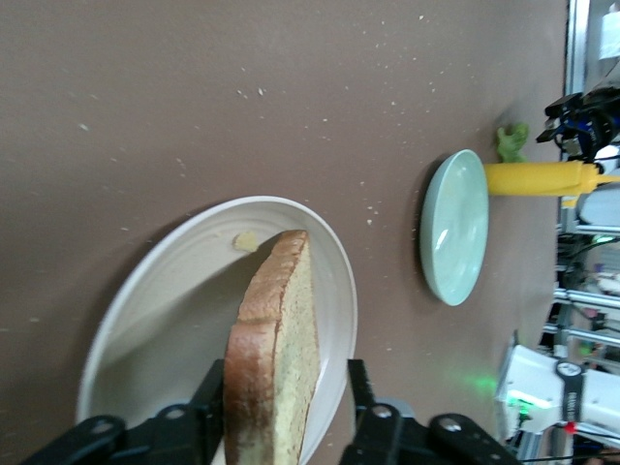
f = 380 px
Prompt: The bread slice at (276,359) or the point at (476,260): which one is nearer the camera?
Response: the bread slice at (276,359)

Prompt: Identify the one closer to the camera: the point at (229,395) or the point at (467,319).
Response: the point at (229,395)

Prompt: What's the depth of the point at (86,223) in this frame, in centimetres? Round it.
Response: about 17 centimetres

Prompt: What is the distance between the camera and the point at (533,181), in centimetres? Round it.
Response: about 52 centimetres

